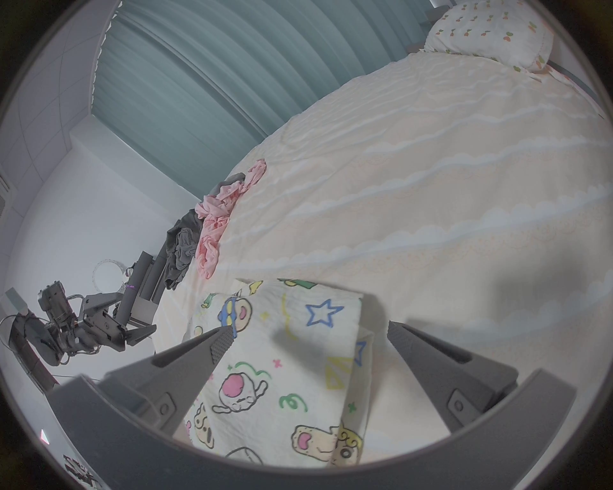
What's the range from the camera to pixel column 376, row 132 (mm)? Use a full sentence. Looking through the camera, pixel column 376, row 132 is about 238 millimeters away.
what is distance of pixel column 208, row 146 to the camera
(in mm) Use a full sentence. From where the picture was taken, pixel column 208, row 146 is about 1431 millimeters away.
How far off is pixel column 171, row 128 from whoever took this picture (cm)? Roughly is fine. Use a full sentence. Measured from the camera, pixel column 171, row 128 is 123 centimeters away.
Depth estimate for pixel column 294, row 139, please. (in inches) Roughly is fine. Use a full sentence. The distance between the lens and pixel column 294, row 139 is 21 inches.
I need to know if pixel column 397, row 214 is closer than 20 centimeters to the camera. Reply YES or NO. YES.
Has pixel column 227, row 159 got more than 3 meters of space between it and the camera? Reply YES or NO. NO.
